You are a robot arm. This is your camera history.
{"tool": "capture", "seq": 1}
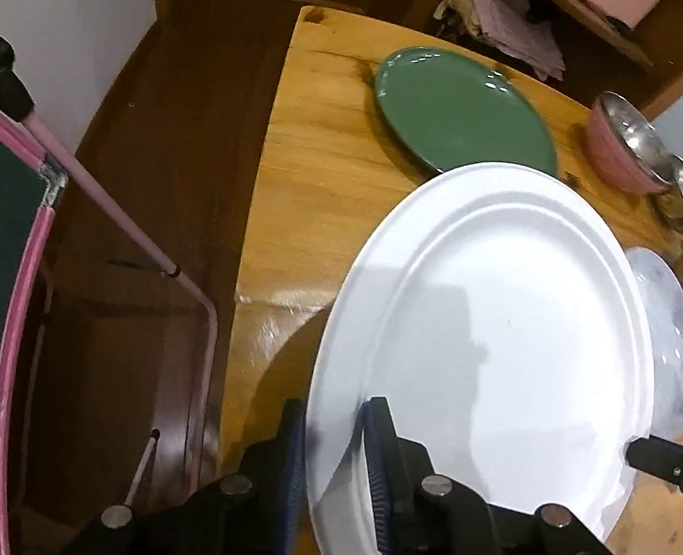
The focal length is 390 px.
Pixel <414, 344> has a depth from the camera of 13.7cm.
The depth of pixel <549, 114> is 37.4cm.
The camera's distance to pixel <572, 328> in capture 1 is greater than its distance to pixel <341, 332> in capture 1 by 5.4cm.
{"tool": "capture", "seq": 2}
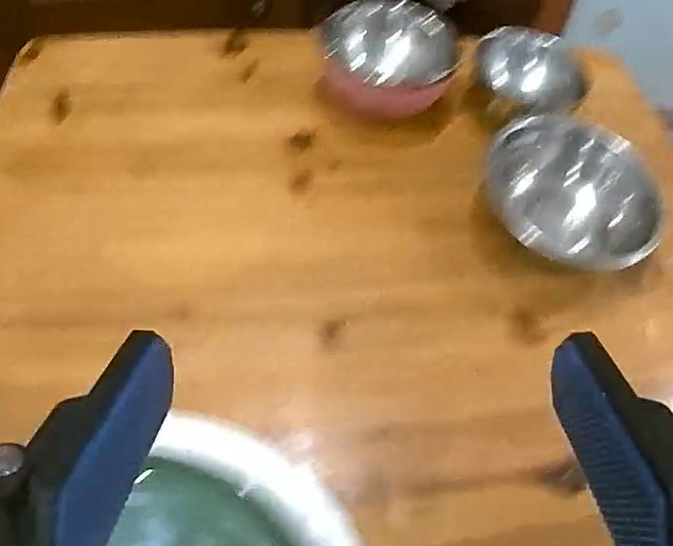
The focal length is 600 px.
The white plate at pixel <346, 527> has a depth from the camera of 30.8cm.
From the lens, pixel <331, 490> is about 33.7cm away.
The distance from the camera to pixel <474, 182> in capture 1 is 14.4cm.
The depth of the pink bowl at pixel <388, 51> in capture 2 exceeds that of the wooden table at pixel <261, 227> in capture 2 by 6.8cm.
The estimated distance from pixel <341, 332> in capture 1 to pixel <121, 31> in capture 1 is 124.1cm.
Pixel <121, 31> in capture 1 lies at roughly 85.7cm from the camera.
